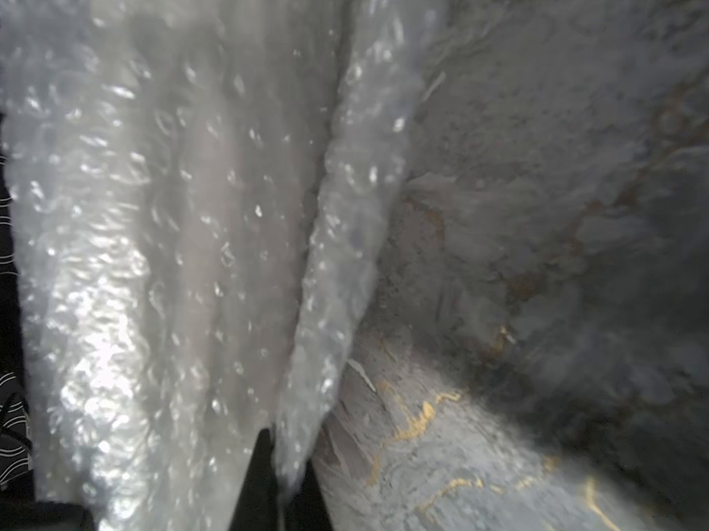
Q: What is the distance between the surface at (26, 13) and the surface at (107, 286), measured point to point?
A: Approximately 5.1 cm.
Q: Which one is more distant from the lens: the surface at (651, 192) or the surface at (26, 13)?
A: The surface at (651, 192), it's more distant.
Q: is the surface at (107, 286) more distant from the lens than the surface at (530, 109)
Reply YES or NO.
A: NO
